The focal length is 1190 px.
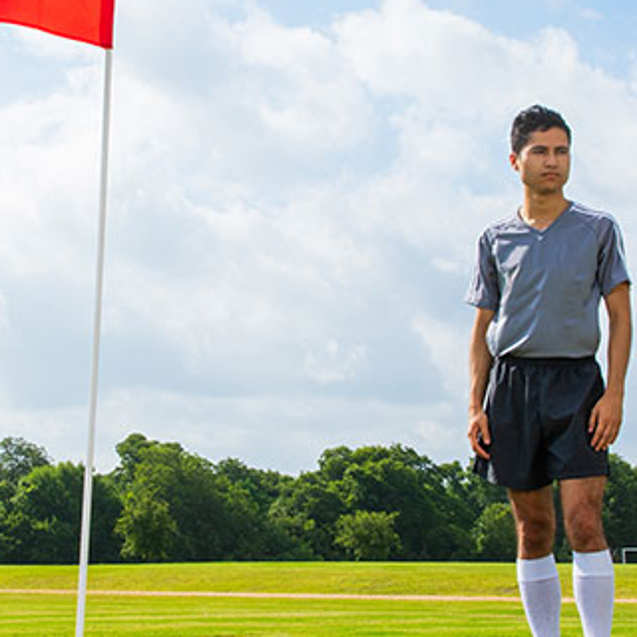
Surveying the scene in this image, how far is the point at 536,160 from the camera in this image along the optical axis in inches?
247

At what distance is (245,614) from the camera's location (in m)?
19.6

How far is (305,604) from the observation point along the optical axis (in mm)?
24684

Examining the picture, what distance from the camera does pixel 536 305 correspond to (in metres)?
6.20

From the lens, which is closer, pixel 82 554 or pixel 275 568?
pixel 82 554

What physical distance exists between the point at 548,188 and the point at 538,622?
2334 mm

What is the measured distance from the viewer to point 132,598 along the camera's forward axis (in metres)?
28.3

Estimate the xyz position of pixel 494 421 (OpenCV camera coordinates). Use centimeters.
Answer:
(94, 54, 631)

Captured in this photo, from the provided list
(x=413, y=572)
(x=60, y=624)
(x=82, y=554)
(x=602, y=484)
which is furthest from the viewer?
(x=413, y=572)

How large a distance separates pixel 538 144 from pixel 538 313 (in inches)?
35.7

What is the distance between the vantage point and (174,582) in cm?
3676

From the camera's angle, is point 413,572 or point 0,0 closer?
point 0,0

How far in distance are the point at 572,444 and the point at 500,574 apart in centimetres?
3032

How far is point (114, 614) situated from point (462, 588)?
14.3 metres

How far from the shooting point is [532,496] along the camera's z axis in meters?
6.30

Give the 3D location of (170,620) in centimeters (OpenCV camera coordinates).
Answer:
(-216, 439, 1750)

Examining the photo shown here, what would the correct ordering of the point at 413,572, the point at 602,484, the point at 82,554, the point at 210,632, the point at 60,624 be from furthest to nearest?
the point at 413,572
the point at 60,624
the point at 210,632
the point at 602,484
the point at 82,554

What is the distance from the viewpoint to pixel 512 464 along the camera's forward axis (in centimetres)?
620

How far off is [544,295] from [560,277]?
0.41 ft

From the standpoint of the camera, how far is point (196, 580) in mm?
36871

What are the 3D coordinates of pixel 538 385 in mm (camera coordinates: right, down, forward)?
(1145, 346, 6178)

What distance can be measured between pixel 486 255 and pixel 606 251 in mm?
676

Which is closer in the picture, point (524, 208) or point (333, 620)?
point (524, 208)
